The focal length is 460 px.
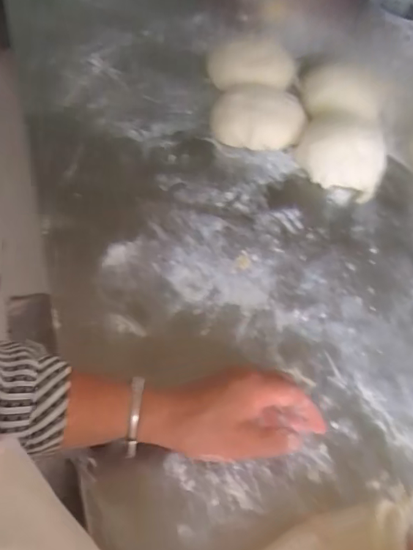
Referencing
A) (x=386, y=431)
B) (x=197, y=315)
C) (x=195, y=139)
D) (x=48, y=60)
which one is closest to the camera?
(x=386, y=431)

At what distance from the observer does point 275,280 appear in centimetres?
55.3

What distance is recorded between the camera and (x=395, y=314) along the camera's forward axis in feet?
1.76

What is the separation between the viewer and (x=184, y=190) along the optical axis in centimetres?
61.4

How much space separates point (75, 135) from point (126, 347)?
382 mm

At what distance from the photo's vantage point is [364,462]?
451mm

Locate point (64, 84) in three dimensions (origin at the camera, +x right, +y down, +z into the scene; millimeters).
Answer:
(-236, -318, 759)

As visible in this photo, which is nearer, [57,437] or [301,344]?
[57,437]

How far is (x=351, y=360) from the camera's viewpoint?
1.660 ft

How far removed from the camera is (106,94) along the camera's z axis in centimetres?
72.9

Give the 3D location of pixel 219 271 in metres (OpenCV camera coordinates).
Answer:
(0.016, -0.005, 0.557)

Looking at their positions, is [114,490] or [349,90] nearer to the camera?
[114,490]

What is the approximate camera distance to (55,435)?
36.7 cm

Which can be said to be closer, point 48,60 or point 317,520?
point 317,520

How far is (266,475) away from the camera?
1.443 feet

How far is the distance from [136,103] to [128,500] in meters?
0.57

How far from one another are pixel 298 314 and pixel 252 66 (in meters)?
0.42

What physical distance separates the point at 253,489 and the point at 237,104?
479 millimetres

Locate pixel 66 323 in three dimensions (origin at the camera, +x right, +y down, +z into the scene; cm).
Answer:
(-15.2, 5.2, 50.8)

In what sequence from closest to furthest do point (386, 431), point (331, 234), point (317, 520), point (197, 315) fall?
1. point (317, 520)
2. point (386, 431)
3. point (197, 315)
4. point (331, 234)

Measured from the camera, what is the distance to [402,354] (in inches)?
20.28

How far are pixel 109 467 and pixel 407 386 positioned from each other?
31.6cm

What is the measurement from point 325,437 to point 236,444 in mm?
127
